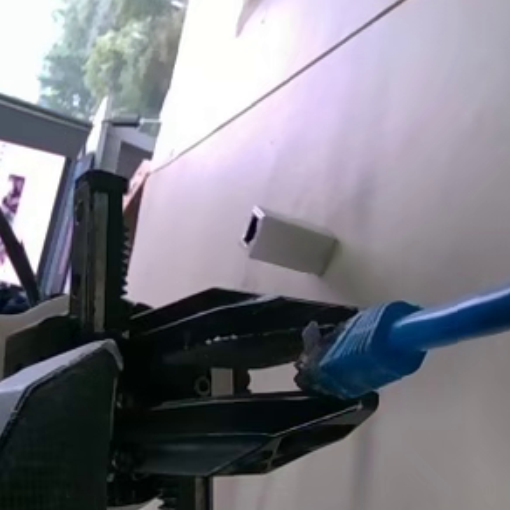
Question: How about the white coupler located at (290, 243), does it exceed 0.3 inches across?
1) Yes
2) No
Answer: 1

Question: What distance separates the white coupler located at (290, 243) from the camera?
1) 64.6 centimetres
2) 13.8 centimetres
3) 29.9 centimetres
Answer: 3

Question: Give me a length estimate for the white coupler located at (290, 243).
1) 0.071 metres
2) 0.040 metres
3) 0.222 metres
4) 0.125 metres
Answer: 2

